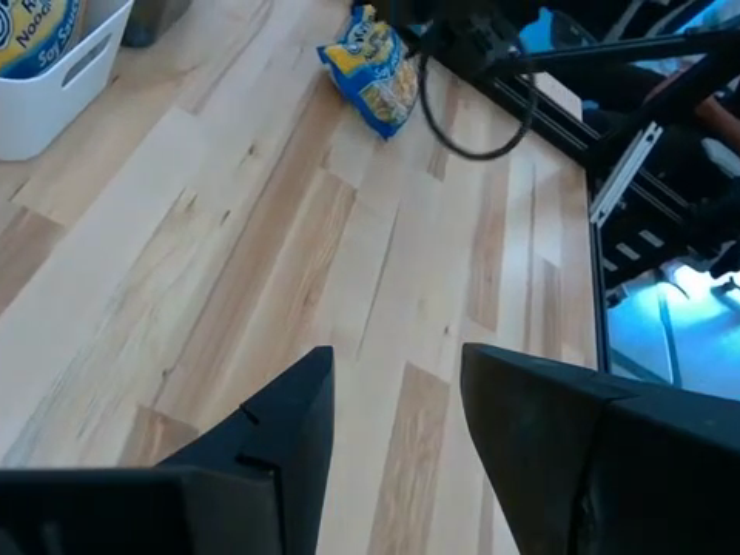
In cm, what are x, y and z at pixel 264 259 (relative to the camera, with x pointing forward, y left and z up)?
(38.5, 8.2, 1.4)

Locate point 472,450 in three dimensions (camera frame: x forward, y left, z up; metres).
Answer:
(0.407, -0.083, -0.141)

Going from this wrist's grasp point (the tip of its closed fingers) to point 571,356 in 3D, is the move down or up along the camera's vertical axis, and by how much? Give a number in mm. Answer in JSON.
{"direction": "down", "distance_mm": 64}

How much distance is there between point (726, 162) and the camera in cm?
131.7

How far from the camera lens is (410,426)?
0.386m

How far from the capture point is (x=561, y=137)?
0.740m

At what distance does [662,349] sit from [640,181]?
1939 mm

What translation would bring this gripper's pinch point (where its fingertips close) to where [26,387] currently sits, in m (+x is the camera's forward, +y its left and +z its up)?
(0.154, 0.194, -0.040)

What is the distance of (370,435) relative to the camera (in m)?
0.364

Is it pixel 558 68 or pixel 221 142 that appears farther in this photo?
pixel 558 68

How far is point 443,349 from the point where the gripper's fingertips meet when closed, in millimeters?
340

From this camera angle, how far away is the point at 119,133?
36.8 centimetres

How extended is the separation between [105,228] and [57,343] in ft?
0.279

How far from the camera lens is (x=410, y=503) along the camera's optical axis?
35.6cm

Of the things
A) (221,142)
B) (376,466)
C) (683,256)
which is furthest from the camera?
(683,256)

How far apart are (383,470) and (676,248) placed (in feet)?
2.300

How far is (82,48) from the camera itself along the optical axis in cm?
29.0

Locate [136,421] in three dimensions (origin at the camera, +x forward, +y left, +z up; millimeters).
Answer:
(285, 137, -85)

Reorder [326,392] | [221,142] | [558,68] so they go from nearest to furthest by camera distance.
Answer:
[326,392] → [221,142] → [558,68]

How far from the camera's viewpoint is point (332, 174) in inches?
18.42

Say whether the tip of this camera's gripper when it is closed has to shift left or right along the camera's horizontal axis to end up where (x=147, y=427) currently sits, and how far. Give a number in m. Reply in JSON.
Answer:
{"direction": "left", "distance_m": 0.138}

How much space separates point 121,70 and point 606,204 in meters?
0.607

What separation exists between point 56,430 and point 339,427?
0.177 metres

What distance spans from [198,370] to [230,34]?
34.1 cm

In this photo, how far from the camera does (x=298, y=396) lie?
0.078 m

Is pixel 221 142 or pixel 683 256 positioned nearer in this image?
pixel 221 142

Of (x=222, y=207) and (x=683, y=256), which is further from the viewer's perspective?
(x=683, y=256)
